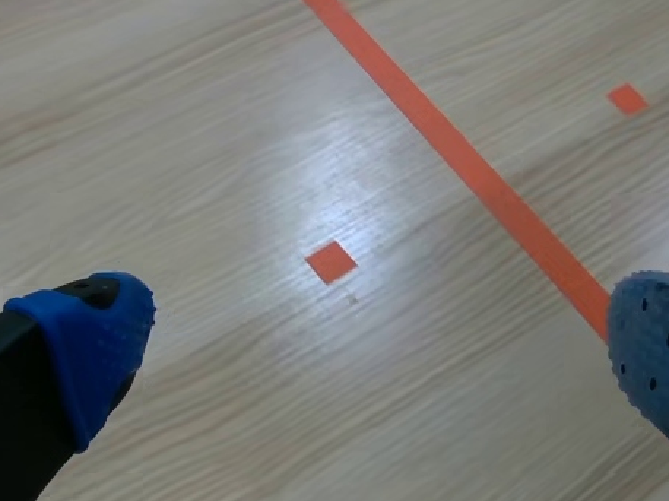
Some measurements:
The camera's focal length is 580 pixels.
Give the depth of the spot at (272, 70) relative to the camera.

From where the picture was taken, the spot at (272, 70) is about 358 mm away.

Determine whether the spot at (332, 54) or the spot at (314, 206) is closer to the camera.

Looking at the spot at (332, 54) and the spot at (314, 206), the camera sits closer to the spot at (314, 206).

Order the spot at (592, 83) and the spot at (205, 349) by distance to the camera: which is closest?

Between the spot at (205, 349) and the spot at (592, 83), the nearer to the camera turns out to be the spot at (205, 349).

